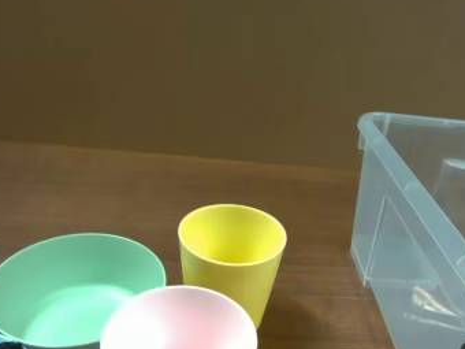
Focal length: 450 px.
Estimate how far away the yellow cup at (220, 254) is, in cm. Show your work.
Physical span ≈ 7.3 cm
Edge pixels: (180, 241), (276, 273)
Apparent span = √((276 − 180)² + (273 − 241)²) = 101 px
Depth = focal length × physical span / apparent span = 450 × 7.3 / 101 = 32.5 cm
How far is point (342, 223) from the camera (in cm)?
50.2
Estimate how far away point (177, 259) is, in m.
0.413
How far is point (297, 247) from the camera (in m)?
0.451
